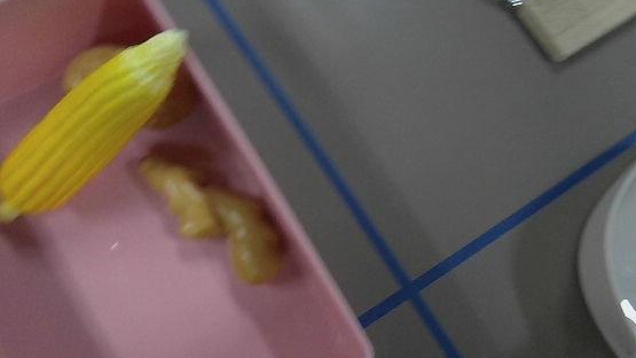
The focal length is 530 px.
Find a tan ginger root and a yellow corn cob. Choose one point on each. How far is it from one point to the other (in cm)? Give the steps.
Tan ginger root: pixel (174, 183), depth ≈ 40.2 cm
Yellow corn cob: pixel (97, 117), depth ≈ 34.1 cm
Difference across the image ≈ 5.0 cm
Depth difference = 40.2 - 34.1 = 6.1 cm
Total distance = √(difference across the image² + depth difference²) = √(5.0² + 6.1²) = 7.9 cm
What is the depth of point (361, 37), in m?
0.473
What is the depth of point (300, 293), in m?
0.422
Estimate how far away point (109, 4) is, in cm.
38.9
